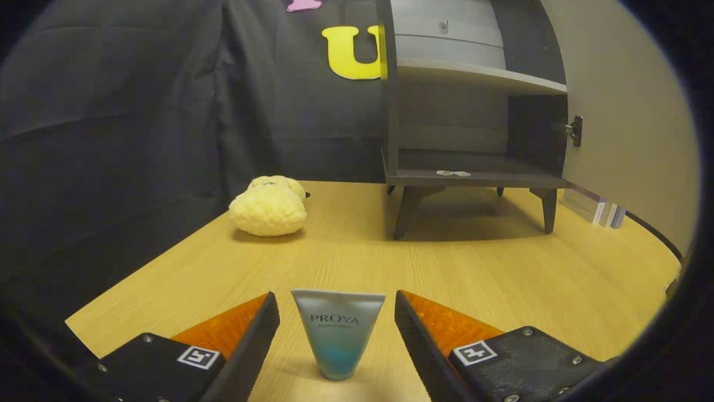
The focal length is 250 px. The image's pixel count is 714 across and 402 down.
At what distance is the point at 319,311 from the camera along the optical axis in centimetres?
12.5

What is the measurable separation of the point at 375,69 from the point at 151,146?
2.757ft

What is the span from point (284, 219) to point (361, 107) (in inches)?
24.31

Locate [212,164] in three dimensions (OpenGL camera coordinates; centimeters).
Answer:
(-53.5, 15.3, -81.1)

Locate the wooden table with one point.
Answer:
[500, 272]

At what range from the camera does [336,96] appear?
824mm

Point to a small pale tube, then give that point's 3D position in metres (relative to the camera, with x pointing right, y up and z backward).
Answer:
(338, 334), at (-0.009, -0.091, -0.128)

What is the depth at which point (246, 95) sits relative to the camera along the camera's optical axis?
79.4 centimetres

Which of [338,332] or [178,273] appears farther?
[178,273]

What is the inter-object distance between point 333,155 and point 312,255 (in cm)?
55.1

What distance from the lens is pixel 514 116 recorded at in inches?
19.95

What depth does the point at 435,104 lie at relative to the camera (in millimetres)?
531

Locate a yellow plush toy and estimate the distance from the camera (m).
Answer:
(269, 207), 0.383 m

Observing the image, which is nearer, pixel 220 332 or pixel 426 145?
pixel 220 332

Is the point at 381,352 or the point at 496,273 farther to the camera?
the point at 496,273

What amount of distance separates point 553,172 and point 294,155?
789 millimetres

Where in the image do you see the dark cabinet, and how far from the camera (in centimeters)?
(467,75), 32.9 centimeters

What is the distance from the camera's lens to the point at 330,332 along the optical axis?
0.419ft

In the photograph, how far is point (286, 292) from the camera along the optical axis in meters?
0.284

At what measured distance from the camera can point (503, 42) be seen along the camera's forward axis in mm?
463

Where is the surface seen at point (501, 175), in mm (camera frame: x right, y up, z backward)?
(243, 45, -369)
